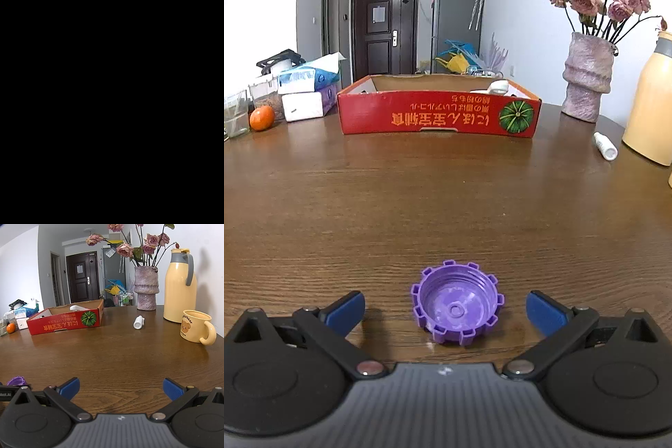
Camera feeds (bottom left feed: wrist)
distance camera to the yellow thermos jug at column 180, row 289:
0.417 meters.
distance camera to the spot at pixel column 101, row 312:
0.535 meters.
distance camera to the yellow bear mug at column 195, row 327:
0.306 meters.
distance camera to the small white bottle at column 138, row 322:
0.428 meters.
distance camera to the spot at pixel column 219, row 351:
0.269 meters.
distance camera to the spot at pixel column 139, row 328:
0.435 meters.
